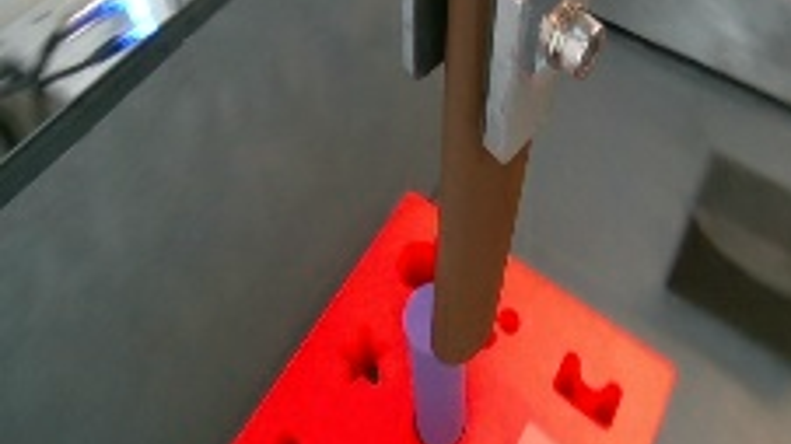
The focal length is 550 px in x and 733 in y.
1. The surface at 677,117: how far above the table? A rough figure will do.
0 cm
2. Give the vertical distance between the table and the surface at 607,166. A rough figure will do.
0 cm
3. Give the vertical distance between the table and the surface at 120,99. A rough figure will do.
16 cm
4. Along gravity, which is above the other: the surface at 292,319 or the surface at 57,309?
the surface at 57,309
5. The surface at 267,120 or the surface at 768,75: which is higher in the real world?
the surface at 267,120
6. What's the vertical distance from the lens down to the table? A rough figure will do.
40 cm
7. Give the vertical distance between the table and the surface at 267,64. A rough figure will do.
13 cm
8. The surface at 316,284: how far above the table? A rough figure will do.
3 cm
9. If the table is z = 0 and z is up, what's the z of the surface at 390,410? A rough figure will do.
5 cm
